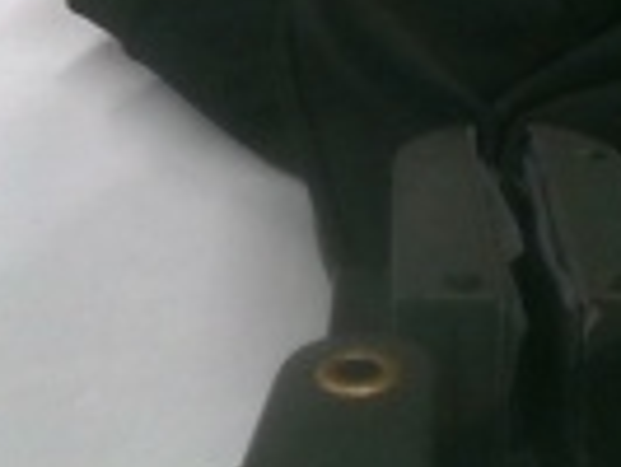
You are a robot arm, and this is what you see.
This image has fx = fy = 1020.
1. What is the depth value of the spot at pixel <100, 100>?
A. 21 centimetres
B. 45 centimetres
A
2. What's the depth of the spot at pixel <86, 422> in this frame?
A. 17 centimetres
B. 7 centimetres
C. 11 centimetres
A
3. Camera distance of the spot at pixel <585, 221>?
A. 40 centimetres
B. 19 centimetres
C. 9 centimetres
C
4. I'd like the distance from the camera to the spot at pixel <403, 44>.
A. 17 centimetres
B. 8 centimetres
A
